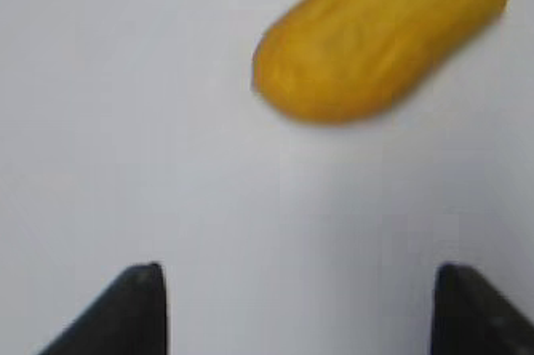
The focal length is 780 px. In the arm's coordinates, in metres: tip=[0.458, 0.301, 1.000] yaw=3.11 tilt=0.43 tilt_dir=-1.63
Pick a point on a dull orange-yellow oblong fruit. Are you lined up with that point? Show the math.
Dull orange-yellow oblong fruit: at (366, 37)
Spot straight below the gripper: (283, 225)
Gap right in the image ≈ 0.033 m
Gap up in the image ≈ 0.080 m
Image right, in the arm's axes = (cos(yaw), sin(yaw)) = (cos(3.11), sin(3.11)) = (-1.000, 0.032)
Image up, in the arm's axes = (-sin(yaw), cos(yaw)) = (-0.032, -1.000)
Move = gap right × image right + gap up × image up = 0.033 × (-1.000, 0.032) + 0.080 × (-0.032, -1.000) = (-0.036, -0.079) m
Target = tip + move = (0.458, 0.301) + (-0.036, -0.079) = (0.422, 0.222) m
Distance to move = √((-0.036)² + (-0.079)²) = 0.087 m
Lined up (within 0.02 m)? 0.087 ≥ 0.02, so no
